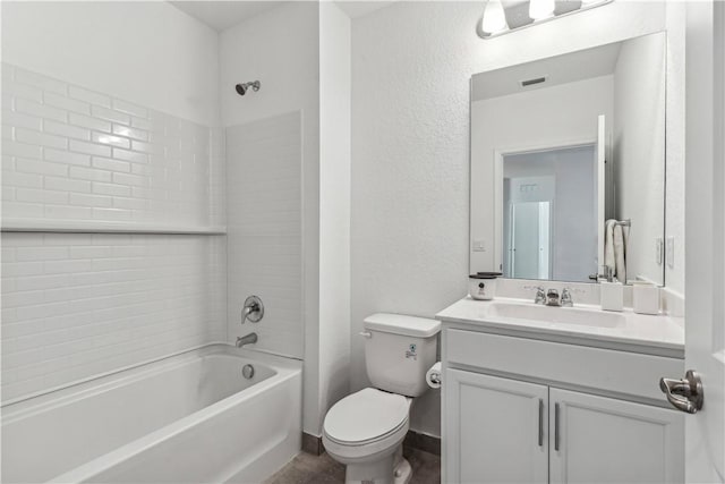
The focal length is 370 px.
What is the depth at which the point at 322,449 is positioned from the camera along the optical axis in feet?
6.76

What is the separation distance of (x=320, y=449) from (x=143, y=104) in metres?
2.15

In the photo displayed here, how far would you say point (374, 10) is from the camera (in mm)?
2232

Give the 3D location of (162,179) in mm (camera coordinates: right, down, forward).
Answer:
(-1167, -364, 2162)

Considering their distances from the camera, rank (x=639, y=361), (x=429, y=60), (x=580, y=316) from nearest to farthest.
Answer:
(x=639, y=361) → (x=580, y=316) → (x=429, y=60)

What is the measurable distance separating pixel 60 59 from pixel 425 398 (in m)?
2.50

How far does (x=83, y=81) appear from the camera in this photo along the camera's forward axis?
1801mm

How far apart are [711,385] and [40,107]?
2.39m

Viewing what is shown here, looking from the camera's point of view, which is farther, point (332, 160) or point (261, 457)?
point (332, 160)

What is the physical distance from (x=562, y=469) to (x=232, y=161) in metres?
2.36

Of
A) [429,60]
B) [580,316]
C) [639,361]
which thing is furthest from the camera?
[429,60]

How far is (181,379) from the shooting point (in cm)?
215

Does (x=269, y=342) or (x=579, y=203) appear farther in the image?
(x=269, y=342)

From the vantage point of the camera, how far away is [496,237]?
6.22 feet

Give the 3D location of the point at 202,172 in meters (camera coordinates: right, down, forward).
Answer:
(-1.04, -0.45, 2.39)

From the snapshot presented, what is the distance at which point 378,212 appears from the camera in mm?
2229

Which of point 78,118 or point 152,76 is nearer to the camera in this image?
point 78,118

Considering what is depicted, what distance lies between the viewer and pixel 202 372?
227cm

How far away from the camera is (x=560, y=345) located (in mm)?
1299

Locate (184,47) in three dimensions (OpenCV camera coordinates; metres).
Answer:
(-1.09, -1.19, 2.26)

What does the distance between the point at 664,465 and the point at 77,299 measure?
2.42 m

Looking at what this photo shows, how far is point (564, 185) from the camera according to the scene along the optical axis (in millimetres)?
1745

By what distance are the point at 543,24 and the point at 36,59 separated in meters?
2.34
